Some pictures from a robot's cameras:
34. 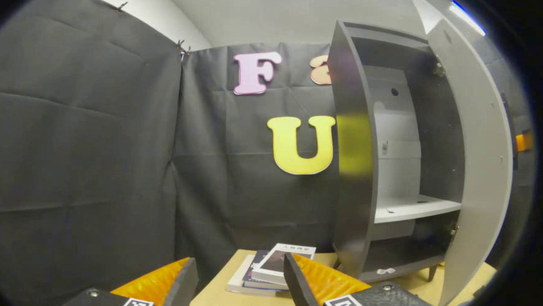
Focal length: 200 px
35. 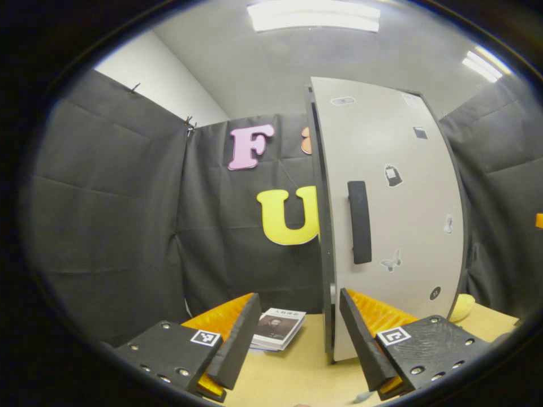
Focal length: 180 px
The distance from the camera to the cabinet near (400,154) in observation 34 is 71.9 centimetres.
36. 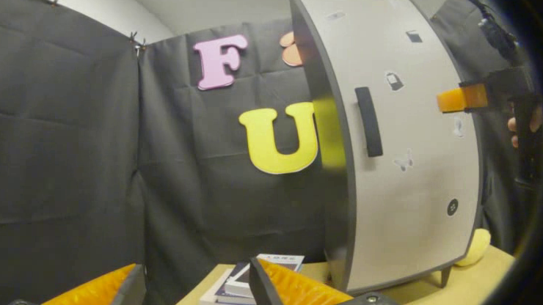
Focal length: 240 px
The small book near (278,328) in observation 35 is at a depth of 52.9 centimetres.
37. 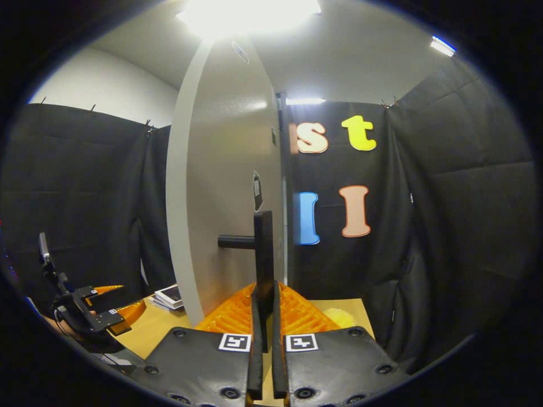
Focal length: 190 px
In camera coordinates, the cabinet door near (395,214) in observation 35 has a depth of 33.1 centimetres.
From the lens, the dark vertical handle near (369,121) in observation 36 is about 43.6 centimetres away.
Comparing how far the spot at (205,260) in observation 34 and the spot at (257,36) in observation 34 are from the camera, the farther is the spot at (257,36) in observation 34.
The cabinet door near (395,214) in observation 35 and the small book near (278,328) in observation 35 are 60.9 centimetres apart.
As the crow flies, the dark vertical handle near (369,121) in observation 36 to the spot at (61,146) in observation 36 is 95.5 centimetres.
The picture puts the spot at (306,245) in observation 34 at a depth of 99.3 centimetres.
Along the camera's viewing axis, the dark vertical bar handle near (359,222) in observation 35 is 32.8 centimetres out.
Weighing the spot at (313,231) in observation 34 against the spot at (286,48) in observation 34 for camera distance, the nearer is the spot at (313,231) in observation 34.
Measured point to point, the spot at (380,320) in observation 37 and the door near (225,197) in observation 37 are 101.4 centimetres apart.
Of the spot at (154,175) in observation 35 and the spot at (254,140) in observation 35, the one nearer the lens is the spot at (154,175) in observation 35.
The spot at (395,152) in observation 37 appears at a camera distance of 73.0 centimetres.
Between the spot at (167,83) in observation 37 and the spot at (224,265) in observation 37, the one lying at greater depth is the spot at (167,83) in observation 37.
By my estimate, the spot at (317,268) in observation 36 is 90.6 centimetres from the camera.
